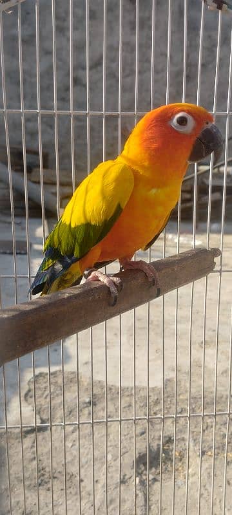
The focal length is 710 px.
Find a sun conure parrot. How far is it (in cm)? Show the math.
Location: (127, 200)
Edges: (46, 293), (203, 109)
Apparent span = sqrt((203 - 46)**2 + (293 - 109)**2) = 242 px
Physical span ~ 18.8 cm
Distance = focal length * physical span / apparent span = 710 * 18.8 / 242 = 55.2 cm
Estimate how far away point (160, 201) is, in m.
0.547
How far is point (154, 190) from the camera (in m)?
0.546
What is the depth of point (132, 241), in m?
0.563
